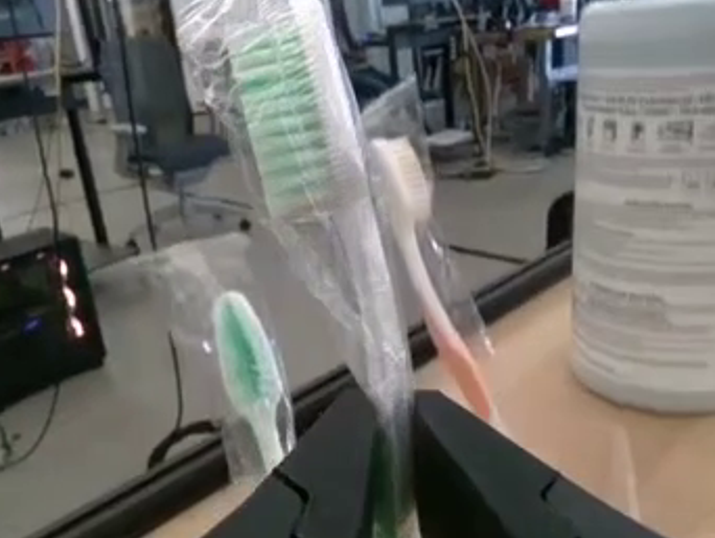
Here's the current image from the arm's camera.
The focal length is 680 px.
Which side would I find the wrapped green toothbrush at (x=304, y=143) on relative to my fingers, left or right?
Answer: I'm going with left.
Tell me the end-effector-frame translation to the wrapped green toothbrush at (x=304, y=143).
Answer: Go 1.4 centimeters left, 4.1 centimeters up and 1.5 centimeters forward.
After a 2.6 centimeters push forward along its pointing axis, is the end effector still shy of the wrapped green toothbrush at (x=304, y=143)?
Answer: no
